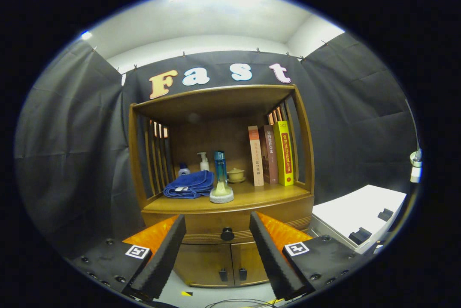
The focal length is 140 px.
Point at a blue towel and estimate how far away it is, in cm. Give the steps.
Location: (196, 181)
Edges: (163, 191), (213, 181)
Size in the image = √((213 - 163)² + (191 - 181)²) = 51 px
Actual size ≈ 20.0 cm
Depth = focal length · actual size / size in the image = 140 · 20.0 / 51 = 54.9 cm
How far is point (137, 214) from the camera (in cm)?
100.4
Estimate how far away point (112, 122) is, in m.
0.987
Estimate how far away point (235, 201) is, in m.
0.418
